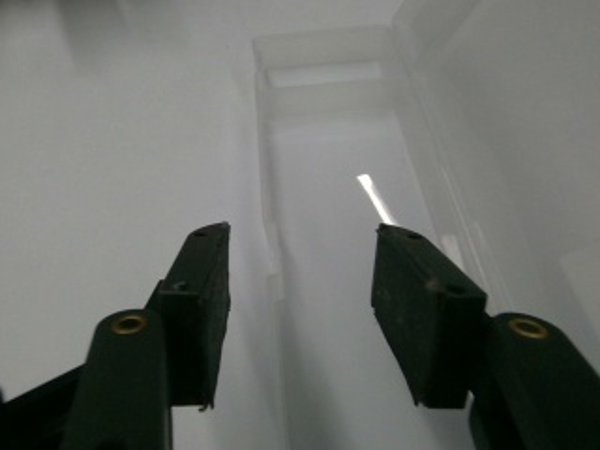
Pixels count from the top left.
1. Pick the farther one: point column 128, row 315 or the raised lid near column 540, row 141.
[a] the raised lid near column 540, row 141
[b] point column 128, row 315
a
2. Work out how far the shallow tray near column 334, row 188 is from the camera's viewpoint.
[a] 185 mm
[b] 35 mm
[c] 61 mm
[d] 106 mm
a
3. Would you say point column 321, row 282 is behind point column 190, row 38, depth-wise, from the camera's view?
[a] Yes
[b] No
b
